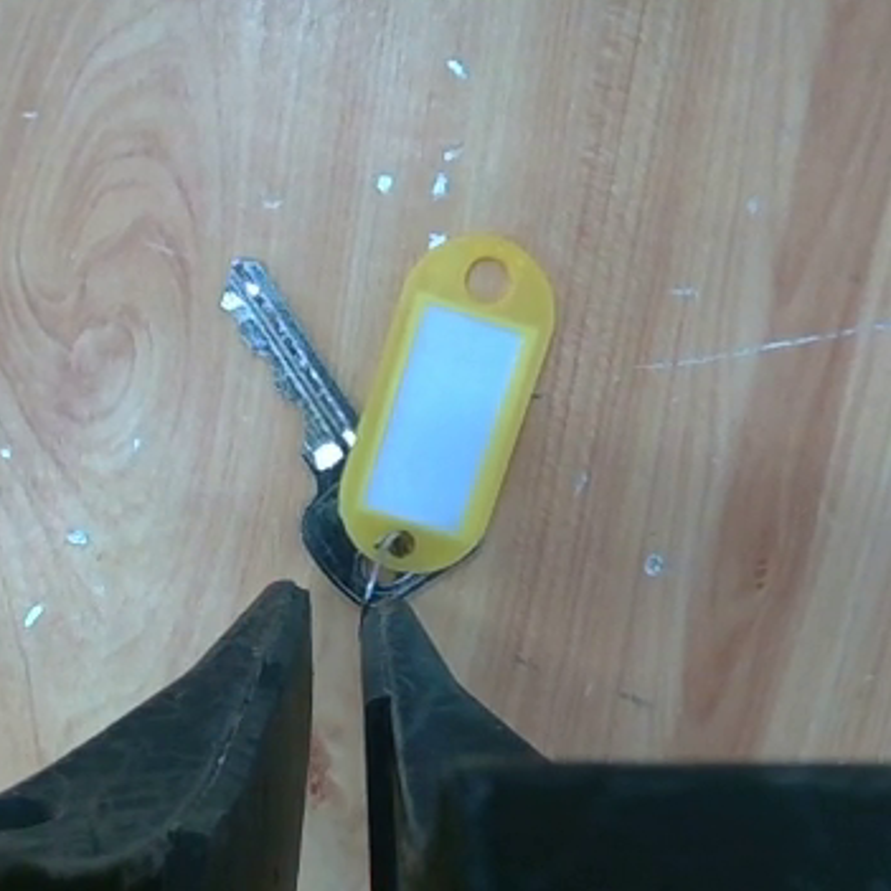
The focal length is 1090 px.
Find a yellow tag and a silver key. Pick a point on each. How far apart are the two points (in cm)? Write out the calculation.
Yellow tag: at (465, 338), depth ≈ 15.2 cm
Silver key: at (257, 305), depth ≈ 15.4 cm
Offset in the image plane ≈ 3.0 cm
Depth offset = 15.4 - 15.2 = 0.2 cm
Total distance = √(offset in the image plane² + depth offset²) = √(3.0² + 0.2²) = 3.0 cm
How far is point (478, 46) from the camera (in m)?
0.148
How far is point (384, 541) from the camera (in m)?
0.157
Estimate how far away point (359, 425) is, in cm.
15.6
